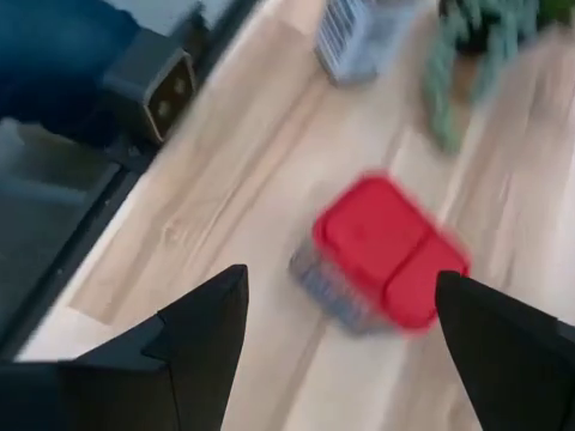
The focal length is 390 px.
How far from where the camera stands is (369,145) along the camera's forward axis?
0.271 metres

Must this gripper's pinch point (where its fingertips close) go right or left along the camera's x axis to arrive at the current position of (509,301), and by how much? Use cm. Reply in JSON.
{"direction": "right", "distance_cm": 3.2}

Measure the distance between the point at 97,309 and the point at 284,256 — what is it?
106 millimetres

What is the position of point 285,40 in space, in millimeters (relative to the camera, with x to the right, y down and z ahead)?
(-1, -130, 290)

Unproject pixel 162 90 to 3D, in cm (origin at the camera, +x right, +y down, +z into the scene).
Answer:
(-6.6, -6.7, 21.1)

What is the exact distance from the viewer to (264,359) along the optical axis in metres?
0.217

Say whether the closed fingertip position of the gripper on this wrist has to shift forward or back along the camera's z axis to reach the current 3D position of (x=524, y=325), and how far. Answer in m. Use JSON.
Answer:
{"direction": "back", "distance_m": 0.038}

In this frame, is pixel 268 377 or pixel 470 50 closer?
pixel 268 377

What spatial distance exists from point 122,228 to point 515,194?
0.268 m

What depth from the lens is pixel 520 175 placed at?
0.923ft

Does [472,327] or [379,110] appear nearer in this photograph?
[472,327]

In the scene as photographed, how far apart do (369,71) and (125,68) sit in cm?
16.0

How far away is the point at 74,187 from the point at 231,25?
76.8 centimetres

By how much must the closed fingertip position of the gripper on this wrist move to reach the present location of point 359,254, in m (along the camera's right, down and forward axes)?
(0.013, -0.004, 0.048)

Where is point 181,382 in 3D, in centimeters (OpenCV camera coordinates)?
(-1.7, 2.7, 6.2)

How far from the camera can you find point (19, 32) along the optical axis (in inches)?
16.80

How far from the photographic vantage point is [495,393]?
0.078 m

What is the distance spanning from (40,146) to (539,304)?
102.4 centimetres

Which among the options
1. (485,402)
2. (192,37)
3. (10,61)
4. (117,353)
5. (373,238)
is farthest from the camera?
(10,61)

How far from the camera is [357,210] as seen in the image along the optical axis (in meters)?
0.164

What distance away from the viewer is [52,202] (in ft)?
2.941

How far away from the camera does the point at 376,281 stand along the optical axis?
0.154 meters

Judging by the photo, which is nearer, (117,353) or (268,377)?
(117,353)

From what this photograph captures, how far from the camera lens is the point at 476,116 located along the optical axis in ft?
0.961

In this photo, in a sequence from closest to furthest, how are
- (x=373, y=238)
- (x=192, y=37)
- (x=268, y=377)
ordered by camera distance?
(x=373, y=238) → (x=268, y=377) → (x=192, y=37)

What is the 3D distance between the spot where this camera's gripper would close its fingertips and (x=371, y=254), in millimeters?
53

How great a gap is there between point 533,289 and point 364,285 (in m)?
0.168
